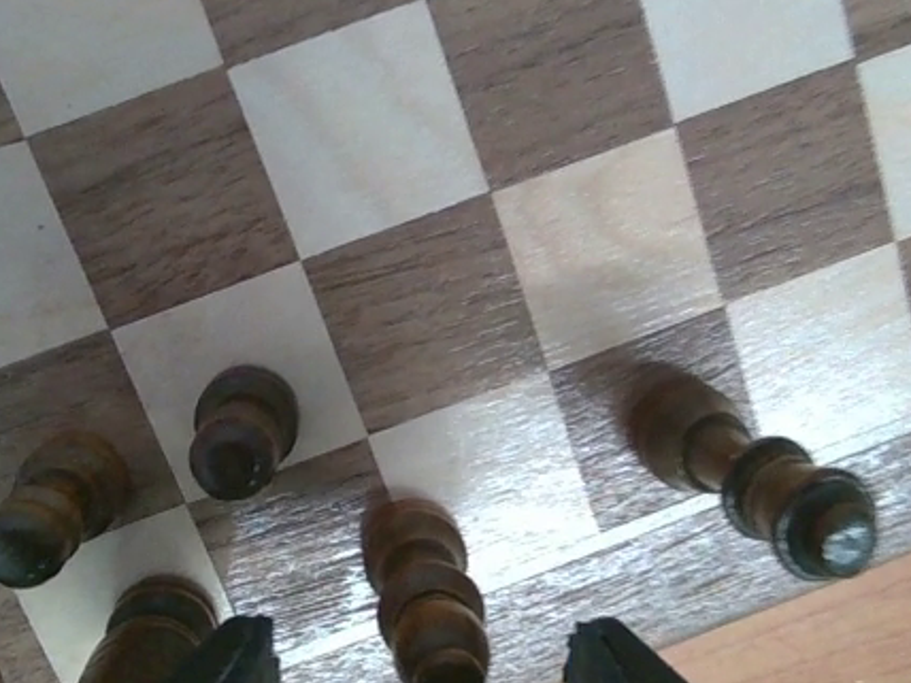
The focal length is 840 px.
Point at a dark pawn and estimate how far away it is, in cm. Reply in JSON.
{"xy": [431, 609], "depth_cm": 10.2}
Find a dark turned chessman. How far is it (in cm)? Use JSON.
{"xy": [805, 507], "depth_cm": 9.3}
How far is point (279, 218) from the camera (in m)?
0.125
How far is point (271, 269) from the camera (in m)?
0.126
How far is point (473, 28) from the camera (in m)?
0.122
